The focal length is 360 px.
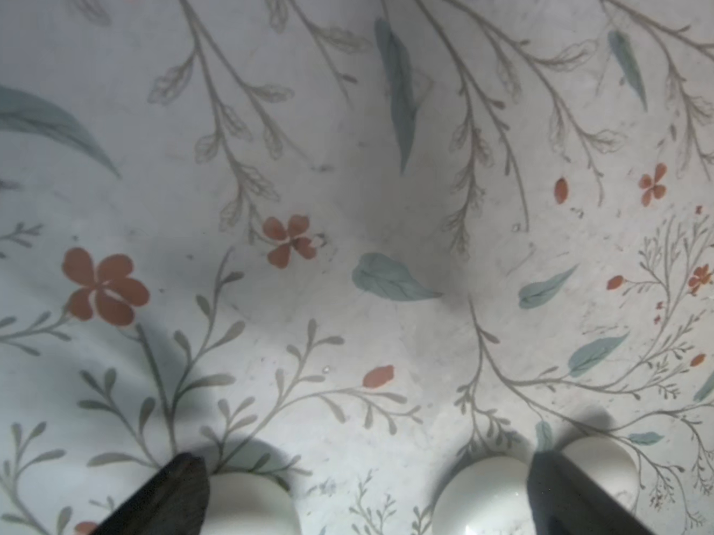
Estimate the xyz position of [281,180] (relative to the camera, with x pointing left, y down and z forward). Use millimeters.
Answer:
(19, -21, 93)

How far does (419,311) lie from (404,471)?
64 mm

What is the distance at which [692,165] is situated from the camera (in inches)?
5.20

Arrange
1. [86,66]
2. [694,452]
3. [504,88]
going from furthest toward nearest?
[694,452] → [504,88] → [86,66]

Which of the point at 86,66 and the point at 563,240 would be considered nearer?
the point at 86,66

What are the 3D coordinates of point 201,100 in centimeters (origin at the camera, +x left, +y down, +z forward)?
(3.5, -3.6, 8.3)

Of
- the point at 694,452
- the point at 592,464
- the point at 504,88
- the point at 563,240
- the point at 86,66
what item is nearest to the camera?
the point at 86,66

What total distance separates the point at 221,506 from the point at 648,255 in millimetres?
172

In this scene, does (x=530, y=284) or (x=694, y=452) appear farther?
(x=694, y=452)

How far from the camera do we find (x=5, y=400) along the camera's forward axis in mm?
91

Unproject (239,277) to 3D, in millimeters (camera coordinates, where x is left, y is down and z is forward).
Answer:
(31, 3, 98)

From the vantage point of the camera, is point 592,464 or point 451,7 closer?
point 451,7

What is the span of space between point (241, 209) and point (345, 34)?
0.156 feet

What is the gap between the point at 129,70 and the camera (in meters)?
0.078

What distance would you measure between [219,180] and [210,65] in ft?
0.078

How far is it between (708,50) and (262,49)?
14.4 centimetres

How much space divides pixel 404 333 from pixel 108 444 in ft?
0.296

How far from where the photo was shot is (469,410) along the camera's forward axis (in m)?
0.139

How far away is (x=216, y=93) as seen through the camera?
0.083 metres

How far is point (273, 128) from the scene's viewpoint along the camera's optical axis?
8.9 cm

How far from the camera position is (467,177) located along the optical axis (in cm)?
10.8

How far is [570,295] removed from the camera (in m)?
0.135

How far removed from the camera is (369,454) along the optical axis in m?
0.131
